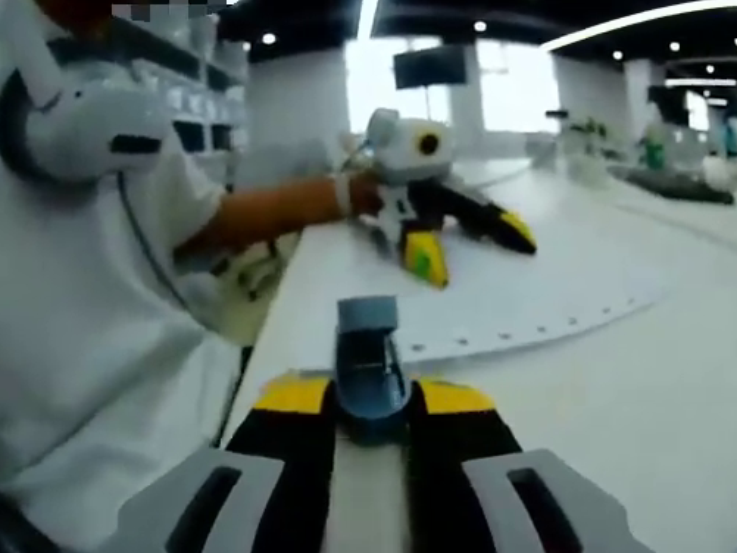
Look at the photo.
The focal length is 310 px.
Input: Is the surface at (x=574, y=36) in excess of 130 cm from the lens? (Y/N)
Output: Y
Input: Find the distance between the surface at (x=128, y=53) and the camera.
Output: 103.2 cm from the camera.
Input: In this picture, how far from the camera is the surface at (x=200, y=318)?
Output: It's about 42.3 cm away.
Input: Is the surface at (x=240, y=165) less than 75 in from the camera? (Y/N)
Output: N
